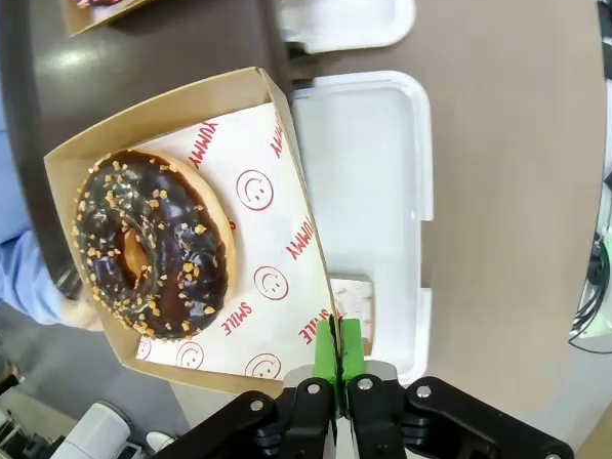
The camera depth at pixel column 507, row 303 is 48.0 cm.
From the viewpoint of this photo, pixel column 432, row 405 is 9.5 cm away.
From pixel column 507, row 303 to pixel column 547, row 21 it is 39.1 cm.
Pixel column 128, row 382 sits 220.8 cm from the camera.
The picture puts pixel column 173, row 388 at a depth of 206.4 cm.
